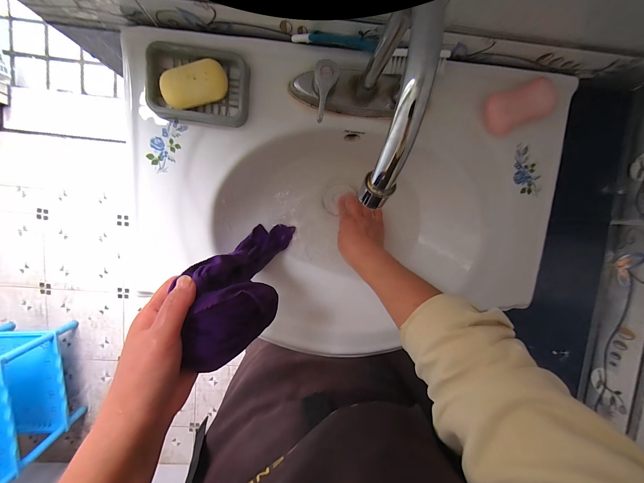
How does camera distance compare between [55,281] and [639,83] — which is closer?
[639,83]

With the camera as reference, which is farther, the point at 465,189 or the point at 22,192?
the point at 22,192

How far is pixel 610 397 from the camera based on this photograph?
40.6 centimetres

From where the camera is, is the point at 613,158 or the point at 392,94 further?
the point at 613,158

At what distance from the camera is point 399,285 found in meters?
0.33

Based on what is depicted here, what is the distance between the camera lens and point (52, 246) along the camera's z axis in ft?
3.48

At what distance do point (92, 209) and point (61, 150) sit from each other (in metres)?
0.23

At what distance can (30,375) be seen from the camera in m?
0.95

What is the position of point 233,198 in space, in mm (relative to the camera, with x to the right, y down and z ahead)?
(-129, -63, 394)

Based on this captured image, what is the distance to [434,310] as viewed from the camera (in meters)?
0.27

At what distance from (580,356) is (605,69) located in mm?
430

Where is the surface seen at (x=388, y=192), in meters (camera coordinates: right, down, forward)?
(0.047, -0.035, 0.191)

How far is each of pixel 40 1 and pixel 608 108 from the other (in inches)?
30.95

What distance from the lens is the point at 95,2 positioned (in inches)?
11.85

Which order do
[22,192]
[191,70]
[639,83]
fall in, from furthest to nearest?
[22,192], [639,83], [191,70]

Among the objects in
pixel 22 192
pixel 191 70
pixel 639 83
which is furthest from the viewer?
pixel 22 192

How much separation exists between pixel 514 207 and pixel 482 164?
0.264 feet

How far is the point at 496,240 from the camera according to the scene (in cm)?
40.1

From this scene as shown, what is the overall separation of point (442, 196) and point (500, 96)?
146mm

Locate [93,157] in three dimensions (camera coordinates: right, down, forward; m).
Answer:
(-0.882, -0.323, 1.044)

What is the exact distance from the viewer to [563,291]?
1.639 feet

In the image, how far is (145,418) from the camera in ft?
0.62

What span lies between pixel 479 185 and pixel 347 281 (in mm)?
249
